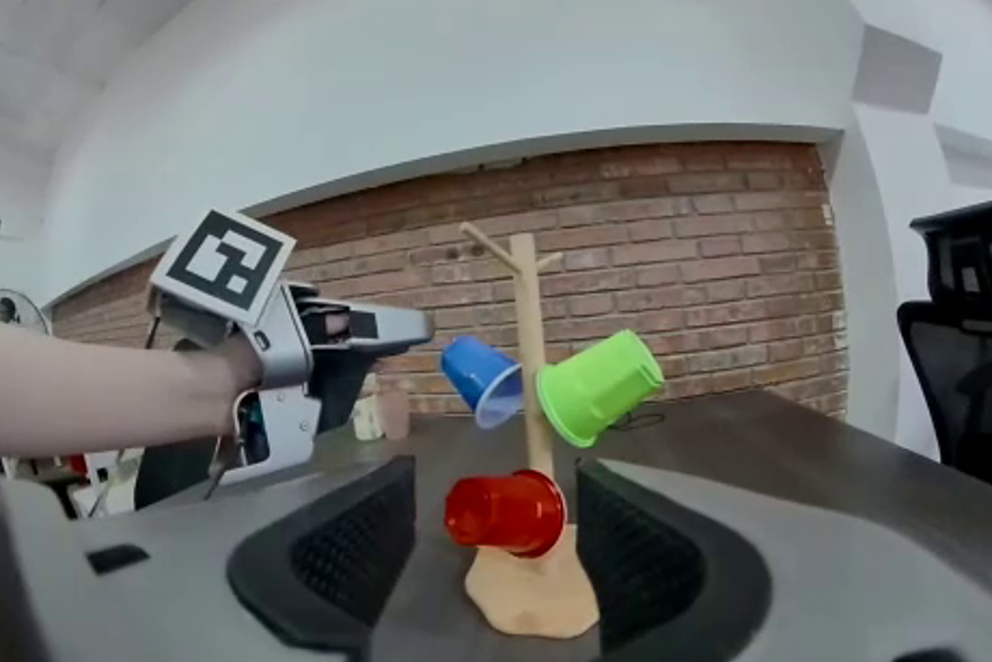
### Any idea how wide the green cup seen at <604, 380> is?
Approx. 0.056 metres.

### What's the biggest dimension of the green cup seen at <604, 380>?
Approx. 0.085 metres.

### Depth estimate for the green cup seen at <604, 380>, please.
Approx. 0.217 metres.

